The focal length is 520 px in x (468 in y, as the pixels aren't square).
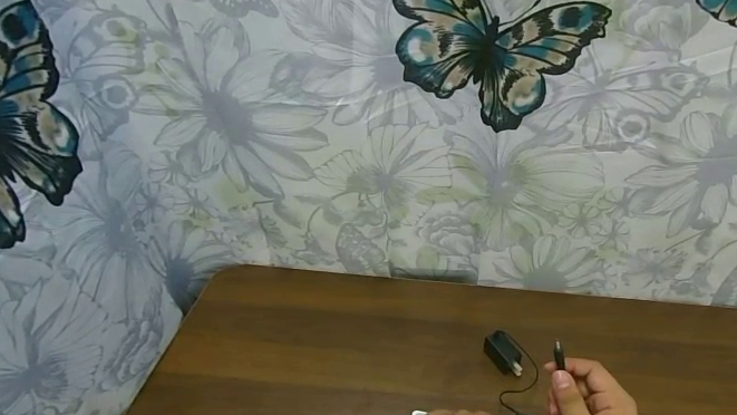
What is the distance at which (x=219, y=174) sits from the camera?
0.725 metres

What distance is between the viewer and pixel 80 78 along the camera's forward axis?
0.609 m

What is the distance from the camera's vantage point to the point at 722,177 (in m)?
0.560

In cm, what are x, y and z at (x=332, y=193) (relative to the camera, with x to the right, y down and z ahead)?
(-4.3, -1.9, 69.0)

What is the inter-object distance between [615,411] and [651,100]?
36.0 cm

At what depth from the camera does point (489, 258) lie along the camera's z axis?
0.731 metres

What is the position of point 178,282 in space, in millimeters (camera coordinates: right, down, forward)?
(-271, 123, 821)

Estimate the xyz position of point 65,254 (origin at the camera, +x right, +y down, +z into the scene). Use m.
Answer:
(-0.269, 0.049, 0.534)

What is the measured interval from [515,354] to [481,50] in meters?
0.416

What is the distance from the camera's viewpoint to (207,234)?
32.15 inches

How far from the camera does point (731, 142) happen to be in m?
0.520

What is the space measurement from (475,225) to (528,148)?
6.65 inches

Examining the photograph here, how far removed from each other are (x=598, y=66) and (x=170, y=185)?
1.855 ft

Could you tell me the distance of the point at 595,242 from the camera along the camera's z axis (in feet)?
2.201

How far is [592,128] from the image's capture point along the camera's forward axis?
1.864 ft

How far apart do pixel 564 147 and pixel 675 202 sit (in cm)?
16.1

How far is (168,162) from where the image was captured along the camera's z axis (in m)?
0.727

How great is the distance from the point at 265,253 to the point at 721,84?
25.92 inches
